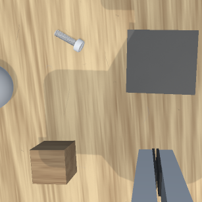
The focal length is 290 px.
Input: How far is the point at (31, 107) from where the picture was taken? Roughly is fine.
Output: 29 centimeters.
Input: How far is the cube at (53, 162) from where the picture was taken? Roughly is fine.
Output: 25 centimeters.
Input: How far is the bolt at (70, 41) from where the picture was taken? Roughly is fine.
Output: 26 centimeters.
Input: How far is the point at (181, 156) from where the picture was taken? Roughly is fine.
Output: 26 centimeters.
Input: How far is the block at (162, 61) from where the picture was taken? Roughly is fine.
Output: 20 centimeters.
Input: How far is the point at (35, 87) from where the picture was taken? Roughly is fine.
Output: 28 centimeters.
